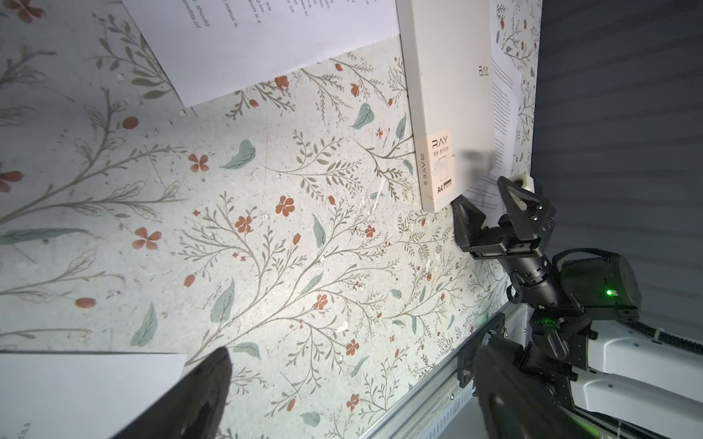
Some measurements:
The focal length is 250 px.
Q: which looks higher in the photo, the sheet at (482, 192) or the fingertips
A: the sheet at (482, 192)
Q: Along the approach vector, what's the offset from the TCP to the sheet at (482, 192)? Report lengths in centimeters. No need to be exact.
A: around 36cm
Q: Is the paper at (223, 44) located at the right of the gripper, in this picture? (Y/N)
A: N
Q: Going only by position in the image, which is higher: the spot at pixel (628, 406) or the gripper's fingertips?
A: the gripper's fingertips
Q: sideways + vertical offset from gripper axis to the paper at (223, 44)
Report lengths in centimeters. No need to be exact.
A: left: 9cm and up: 11cm
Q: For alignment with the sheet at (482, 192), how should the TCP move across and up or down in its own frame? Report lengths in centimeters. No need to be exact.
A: right: 24cm and down: 7cm
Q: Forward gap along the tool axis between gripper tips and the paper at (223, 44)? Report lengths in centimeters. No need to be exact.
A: around 14cm
